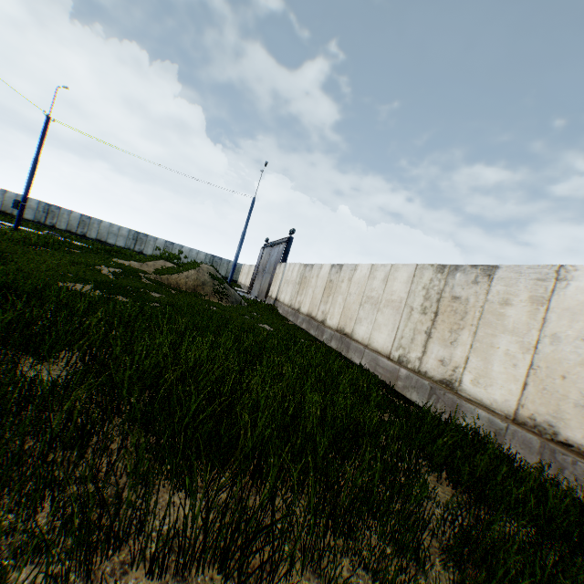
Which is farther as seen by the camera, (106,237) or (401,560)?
(106,237)

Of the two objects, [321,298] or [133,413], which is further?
[321,298]

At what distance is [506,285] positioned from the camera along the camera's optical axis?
19.8ft

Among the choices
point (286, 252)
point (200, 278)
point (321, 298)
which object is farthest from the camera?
point (286, 252)

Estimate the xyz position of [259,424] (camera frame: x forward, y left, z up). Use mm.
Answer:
(3090, 343, -1405)

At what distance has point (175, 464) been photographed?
2.66 m

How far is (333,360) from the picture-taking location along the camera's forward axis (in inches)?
365

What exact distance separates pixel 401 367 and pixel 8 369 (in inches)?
313

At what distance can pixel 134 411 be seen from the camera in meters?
2.84

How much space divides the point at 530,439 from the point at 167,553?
224 inches

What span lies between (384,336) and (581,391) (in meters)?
4.97

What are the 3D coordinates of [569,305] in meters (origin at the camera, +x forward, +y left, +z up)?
(4.95, -4.71, -0.22)

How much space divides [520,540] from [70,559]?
379 cm

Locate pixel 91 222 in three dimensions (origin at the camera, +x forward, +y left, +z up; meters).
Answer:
(40.44, 27.74, 9.67)

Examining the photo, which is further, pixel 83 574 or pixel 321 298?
pixel 321 298

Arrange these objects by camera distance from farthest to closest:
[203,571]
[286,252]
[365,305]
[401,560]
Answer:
[286,252] → [365,305] → [401,560] → [203,571]

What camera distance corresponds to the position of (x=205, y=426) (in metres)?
3.02

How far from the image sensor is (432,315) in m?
7.64

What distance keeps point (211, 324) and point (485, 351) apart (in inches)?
280

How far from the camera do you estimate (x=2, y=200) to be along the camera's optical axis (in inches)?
1473

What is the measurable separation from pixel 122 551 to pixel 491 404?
246 inches

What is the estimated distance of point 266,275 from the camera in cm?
2875

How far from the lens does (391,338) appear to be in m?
8.91
